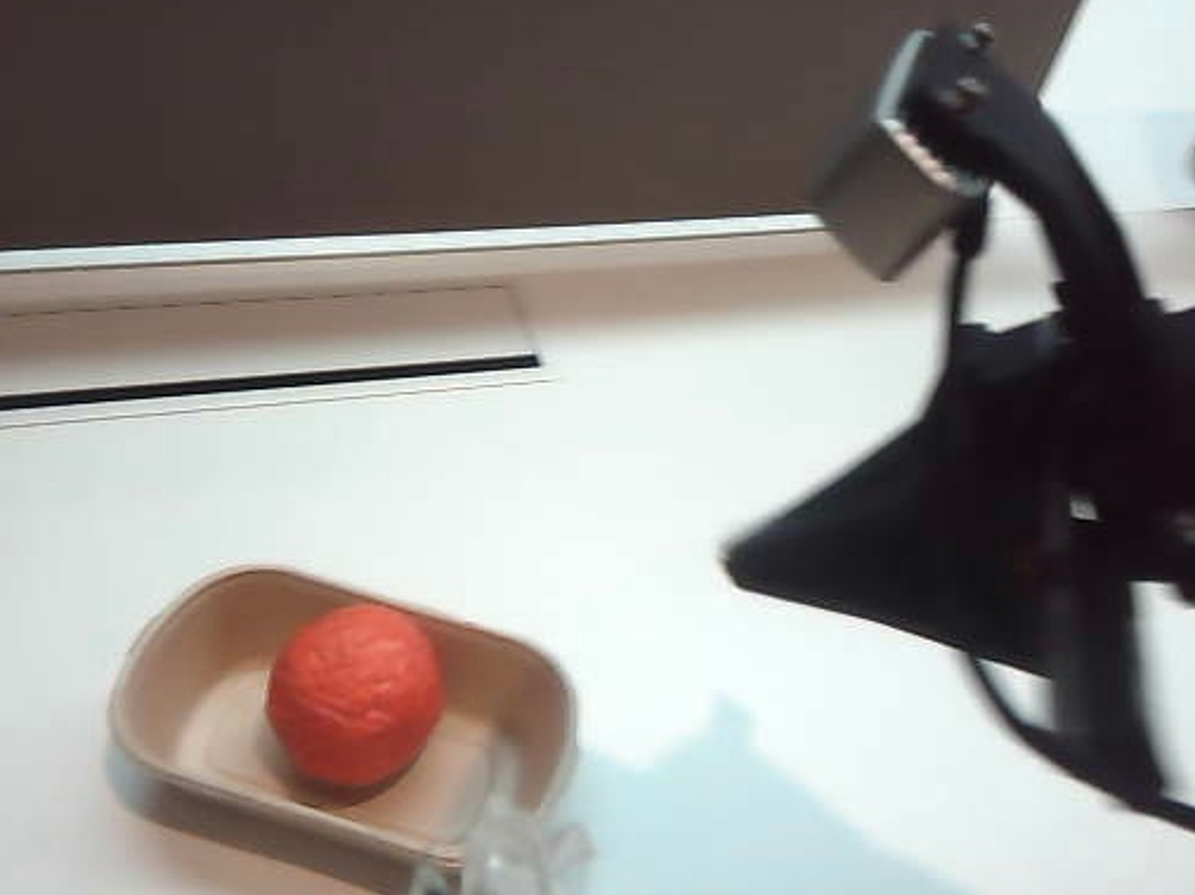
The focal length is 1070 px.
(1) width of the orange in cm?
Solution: I'd say 7.1cm.
